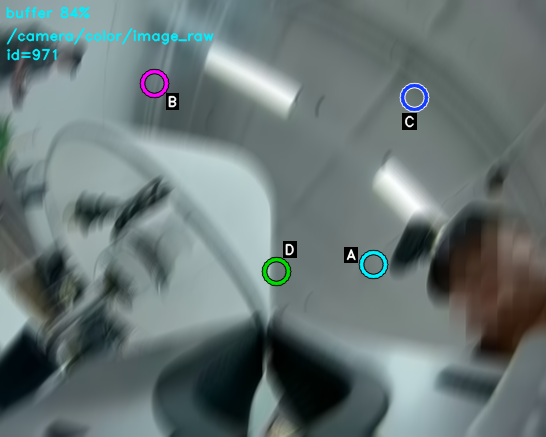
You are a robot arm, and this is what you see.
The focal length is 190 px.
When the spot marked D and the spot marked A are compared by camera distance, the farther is the spot marked D.
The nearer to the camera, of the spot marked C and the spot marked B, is the spot marked C.
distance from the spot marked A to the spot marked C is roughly 245 cm
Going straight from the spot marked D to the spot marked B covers 415 cm.
